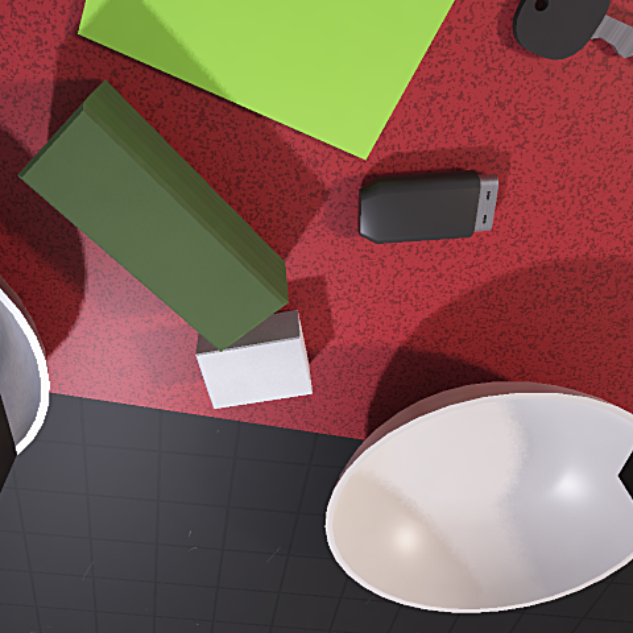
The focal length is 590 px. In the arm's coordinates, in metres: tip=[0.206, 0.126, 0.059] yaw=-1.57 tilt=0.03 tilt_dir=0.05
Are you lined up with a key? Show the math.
Key: pixel (576, 28)
Going straight down, the gripper lands at: (286, 163)
Offset right in the image ≈ 0.085 m
Offset up in the image ≈ 0.046 m
Image right, in the arm's axes = (cos(yaw), sin(yaw)) = (cos(-1.57), sin(-1.57)) = (0.001, -1.000)
Image up, in the arm's axes = (-sin(yaw), cos(yaw)) = (1.000, 0.001)
Move = offset right × image right + offset up × image up = 0.085 × (0.001, -1.000) + 0.046 × (1.000, 0.001) = (0.046, -0.085) m
New position = tip + move = (0.206, 0.126) + (0.046, -0.085) = (0.252, 0.041) m
Distance to move = √(0.046² + (-0.085)²) = 0.097 m
Lined up (within 0.02 m)? 0.097 ≥ 0.02, so no
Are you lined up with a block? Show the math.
Block: pixel (158, 219)
Going straight down, the gripper lands at: (286, 163)
Offset right in the image ≈ -0.041 m
Offset up in the image ≈ -0.008 m
Image right, in the arm's axes = (cos(yaw), sin(yaw)) = (cos(-1.57), sin(-1.57)) = (0.001, -1.000)
Image up, in the arm's axes = (-sin(yaw), cos(yaw)) = (1.000, 0.001)
Move = offset right × image right + offset up × image up = -0.041 × (0.001, -1.000) + (-0.008) × (1.000, 0.001) = (-0.008, 0.041) m
New position = tip + move = (0.206, 0.126) + (-0.008, 0.041) = (0.198, 0.167) m
Distance to move = √((-0.008)² + 0.041²) = 0.042 m
Lined up (within 0.02 m)? 0.042 ≥ 0.02, so no
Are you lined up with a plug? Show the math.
Plug: pixel (426, 206)
Going straight down, the gripper lands at: (286, 163)
Offset right in the image ≈ 0.049 m
Offset up in the image ≈ -0.010 m
Image right, in the arm's axes = (cos(yaw), sin(yaw)) = (cos(-1.57), sin(-1.57)) = (0.001, -1.000)
Image up, in the arm's axes = (-sin(yaw), cos(yaw)) = (1.000, 0.001)
Move = offset right × image right + offset up × image up = 0.049 × (0.001, -1.000) + (-0.010) × (1.000, 0.001) = (-0.010, -0.049) m
New position = tip + move = (0.206, 0.126) + (-0.010, -0.049) = (0.196, 0.077) m
Distance to move = √((-0.010)² + (-0.049)²) = 0.050 m
Lined up (within 0.02 m)? 0.050 ≥ 0.02, so no
